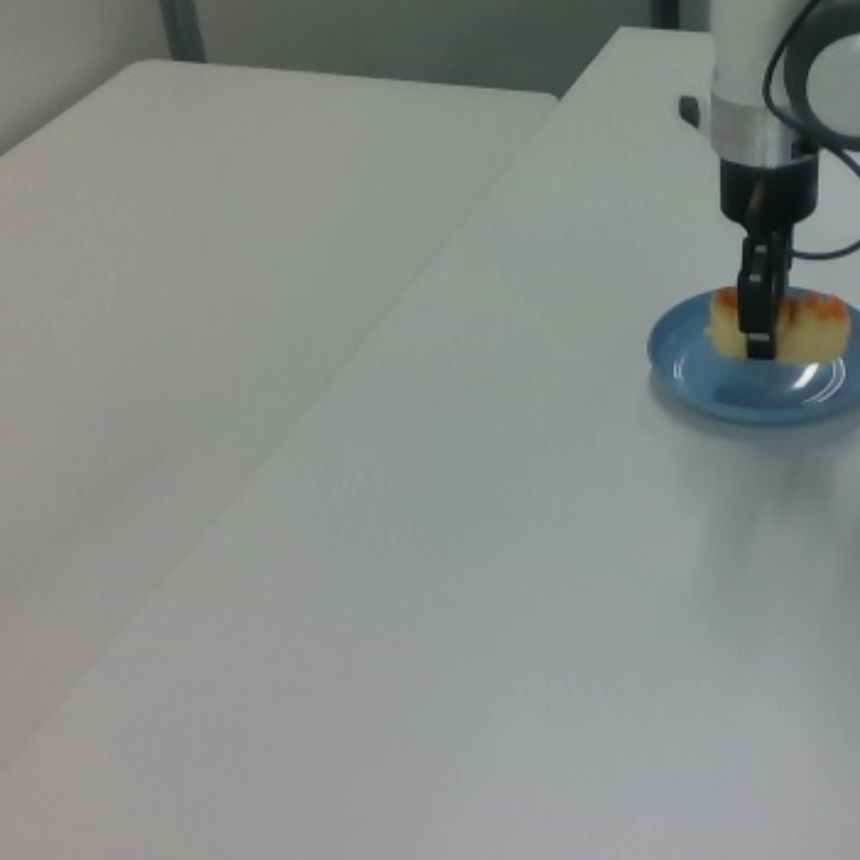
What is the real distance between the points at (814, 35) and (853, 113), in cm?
5.6
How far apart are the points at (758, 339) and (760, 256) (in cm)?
8.0
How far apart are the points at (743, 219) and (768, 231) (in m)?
0.021
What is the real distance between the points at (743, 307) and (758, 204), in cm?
8.1
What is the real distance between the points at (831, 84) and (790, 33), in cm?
10.5
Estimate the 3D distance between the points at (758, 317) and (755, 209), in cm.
8.9
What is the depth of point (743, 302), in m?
1.151
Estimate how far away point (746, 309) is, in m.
1.157
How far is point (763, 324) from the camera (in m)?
1.169
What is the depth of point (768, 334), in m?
1.193
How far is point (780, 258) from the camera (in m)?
1.166
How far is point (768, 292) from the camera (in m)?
1.135
